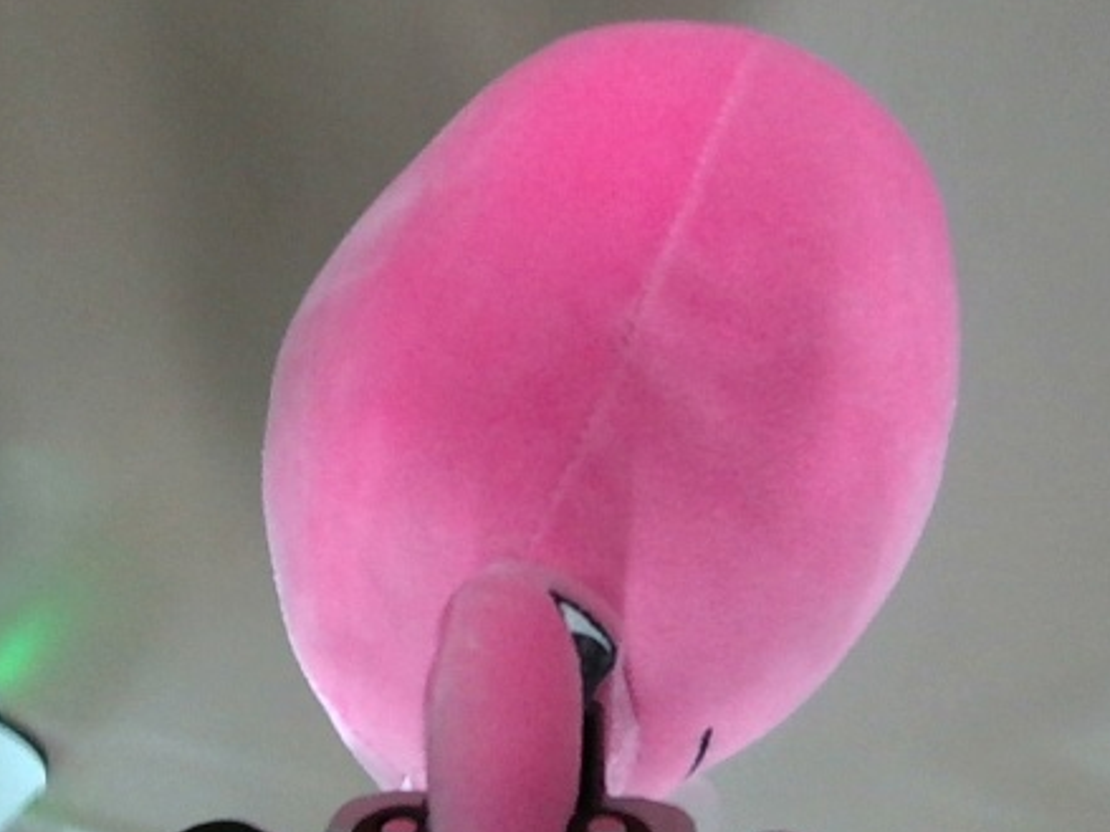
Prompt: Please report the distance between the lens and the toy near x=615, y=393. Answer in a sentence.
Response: Measured from the camera, the toy near x=615, y=393 is 15.6 centimetres away.

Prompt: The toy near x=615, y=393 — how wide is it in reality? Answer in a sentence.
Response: The true width of the toy near x=615, y=393 is 15.1 centimetres.

